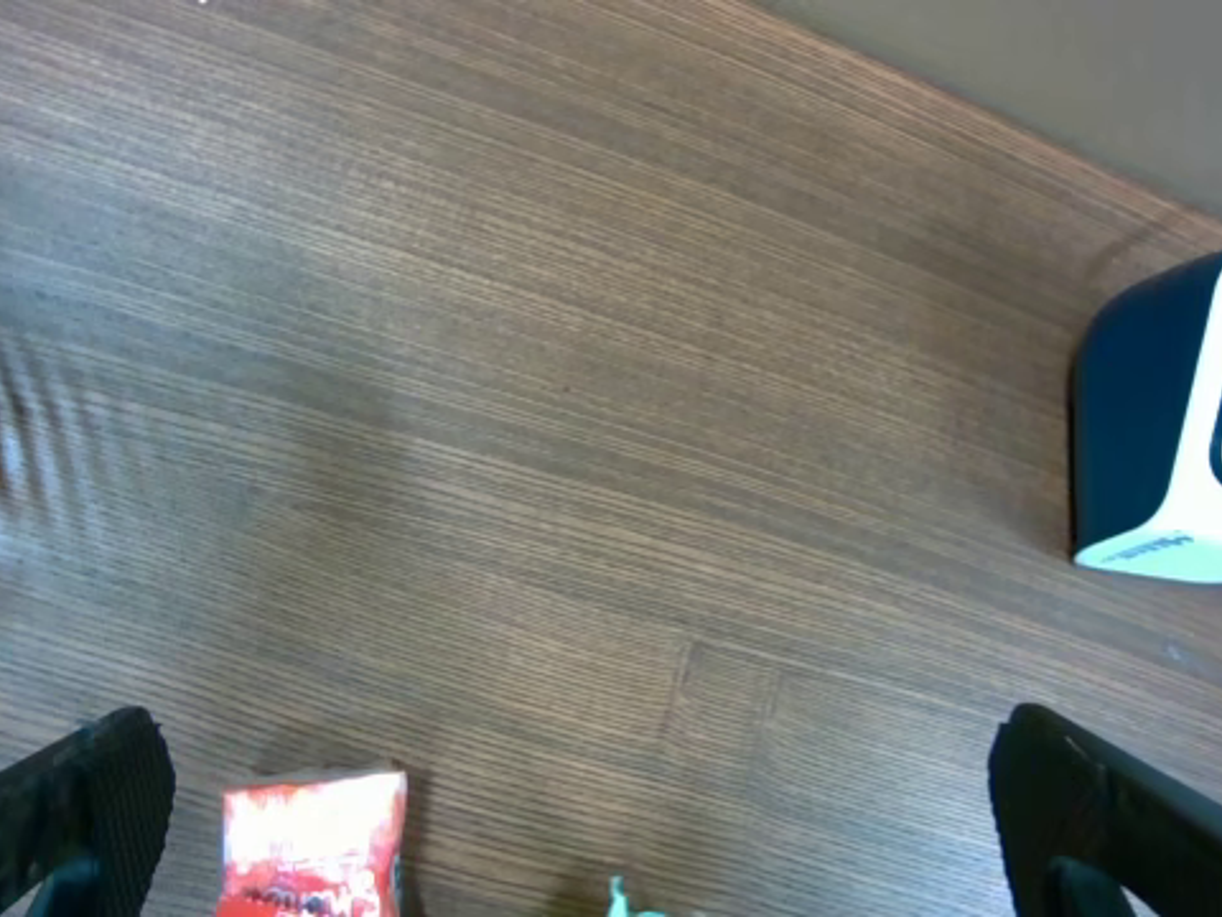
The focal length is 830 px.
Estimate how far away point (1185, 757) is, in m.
0.341
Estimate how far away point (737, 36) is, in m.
0.374
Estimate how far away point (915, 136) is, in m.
0.383
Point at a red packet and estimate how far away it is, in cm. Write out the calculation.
Location: (314, 829)
Edge pixels: (225, 844), (398, 844)
Span in pixels = 398 - 225 = 173 px
Real span ≈ 4.8 cm
Depth = focal length * real span / span in pixels = 830 * 4.8 / 173 = 23.0 cm
